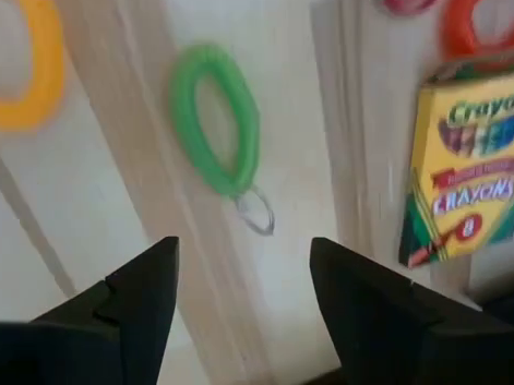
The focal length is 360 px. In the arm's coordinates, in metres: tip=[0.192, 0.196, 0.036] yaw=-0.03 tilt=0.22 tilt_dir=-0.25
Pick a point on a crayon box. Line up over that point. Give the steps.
Crayon box: pixel (468, 172)
Going straight down, the gripper lands at: (211, 187)
Gap right in the image ≈ 0.129 m
Gap up in the image ≈ 0.000 m
Image right, in the arm's axes = (cos(yaw), sin(yaw)) = (cos(-0.03), sin(-0.03)) = (1.000, -0.030)
Image up, in the arm's axes = (-sin(yaw), cos(yaw)) = (0.030, 1.000)
Move = gap right * image right + gap up * image up = 0.129 * (1.000, -0.030) + 0.000 * (0.030, 1.000) = (0.129, -0.004) m
Target = tip + move = (0.192, 0.196) + (0.129, -0.004) = (0.321, 0.192) m
Length of the move = sqrt(0.129^2 + (-0.004)^2) = 0.129 m
Lined up to begin with (within 0.02 m)? 0.129 >= 0.02, so no
